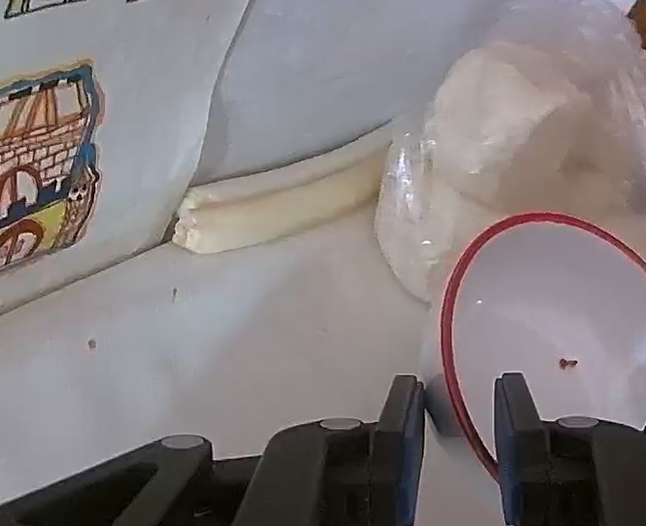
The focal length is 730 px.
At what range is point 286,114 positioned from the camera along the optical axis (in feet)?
1.257

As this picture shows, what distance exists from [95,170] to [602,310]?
8.22 inches

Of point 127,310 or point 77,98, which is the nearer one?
point 77,98

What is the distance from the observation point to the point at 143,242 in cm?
35.1

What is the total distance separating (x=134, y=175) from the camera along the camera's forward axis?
1.038 feet

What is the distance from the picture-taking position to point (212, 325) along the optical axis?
336 mm

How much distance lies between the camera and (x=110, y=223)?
32.2 cm

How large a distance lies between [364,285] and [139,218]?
0.420 ft

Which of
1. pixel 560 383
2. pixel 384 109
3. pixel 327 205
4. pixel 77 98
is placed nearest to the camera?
pixel 560 383

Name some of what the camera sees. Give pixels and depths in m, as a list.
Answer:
- rolled paper [278,201]: 0.381 m
- white bowl [579,328]: 0.193 m
- white tabletop [64,405]: 0.279 m

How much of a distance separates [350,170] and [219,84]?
11.6 cm

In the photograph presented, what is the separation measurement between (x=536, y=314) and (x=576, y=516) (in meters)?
0.097

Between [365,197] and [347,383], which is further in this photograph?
[365,197]

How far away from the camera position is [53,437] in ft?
0.882

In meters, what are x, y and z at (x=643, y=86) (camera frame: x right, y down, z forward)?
(0.164, -0.092, 0.342)

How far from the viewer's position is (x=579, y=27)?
1.149ft

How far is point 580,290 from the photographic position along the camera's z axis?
0.192 metres

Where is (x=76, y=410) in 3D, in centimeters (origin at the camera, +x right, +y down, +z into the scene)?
(-10.1, 6.0, 28.0)
